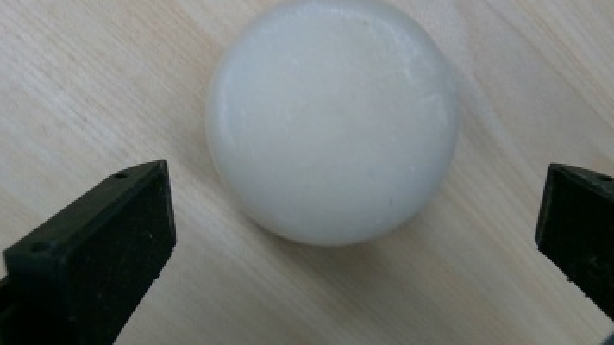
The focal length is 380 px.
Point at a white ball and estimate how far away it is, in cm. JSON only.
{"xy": [332, 111], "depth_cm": 9.1}
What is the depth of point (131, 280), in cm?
7.2
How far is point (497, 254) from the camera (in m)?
0.138
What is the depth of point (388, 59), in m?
0.091
